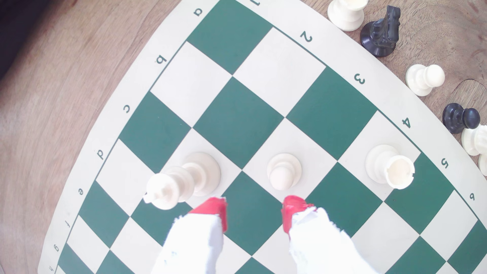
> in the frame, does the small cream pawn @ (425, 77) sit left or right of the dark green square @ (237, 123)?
Right.
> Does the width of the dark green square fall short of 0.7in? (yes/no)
No.
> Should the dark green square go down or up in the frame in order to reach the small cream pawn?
Up.
